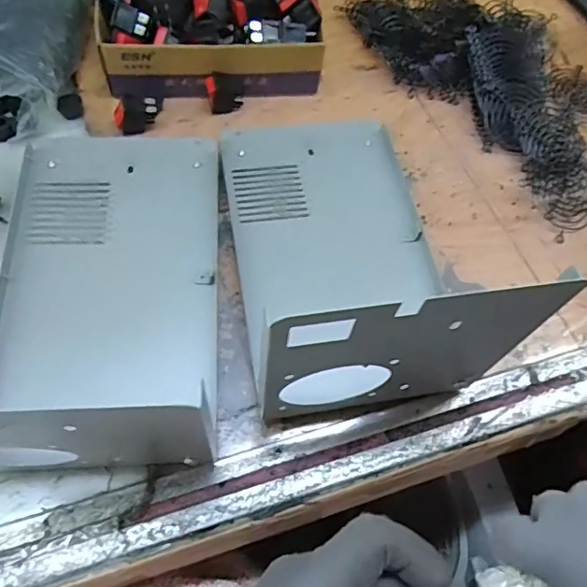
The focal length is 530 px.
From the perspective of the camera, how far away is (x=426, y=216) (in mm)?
473

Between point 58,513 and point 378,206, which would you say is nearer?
point 58,513

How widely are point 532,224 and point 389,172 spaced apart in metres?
0.138

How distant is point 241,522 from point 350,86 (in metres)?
0.428

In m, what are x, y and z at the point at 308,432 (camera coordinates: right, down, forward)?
(0.011, 0.099, 0.373)

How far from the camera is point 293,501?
0.351m

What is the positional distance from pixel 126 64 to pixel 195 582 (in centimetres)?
44.7

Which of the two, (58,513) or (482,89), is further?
(482,89)

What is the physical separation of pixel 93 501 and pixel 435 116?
46.0 centimetres

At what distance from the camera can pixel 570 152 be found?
50.2 centimetres

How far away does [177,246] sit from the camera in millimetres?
417

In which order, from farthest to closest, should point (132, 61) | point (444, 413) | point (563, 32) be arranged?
point (563, 32), point (132, 61), point (444, 413)

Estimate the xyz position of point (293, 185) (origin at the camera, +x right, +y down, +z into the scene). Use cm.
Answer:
(0.0, -9.5, 46.4)

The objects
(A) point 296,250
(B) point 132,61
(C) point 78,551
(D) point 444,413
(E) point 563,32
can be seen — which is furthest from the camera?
(E) point 563,32

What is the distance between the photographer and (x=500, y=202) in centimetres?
48.8

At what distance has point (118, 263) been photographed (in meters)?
0.409

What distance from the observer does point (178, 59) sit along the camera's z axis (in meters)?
0.487

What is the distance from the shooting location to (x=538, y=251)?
1.512 ft

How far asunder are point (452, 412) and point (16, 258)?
1.136ft

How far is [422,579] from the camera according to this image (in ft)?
0.821

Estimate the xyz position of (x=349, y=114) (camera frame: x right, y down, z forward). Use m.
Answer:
(0.055, -0.179, 0.525)

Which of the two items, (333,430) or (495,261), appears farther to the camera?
(495,261)

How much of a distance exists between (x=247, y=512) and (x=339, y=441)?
78 millimetres
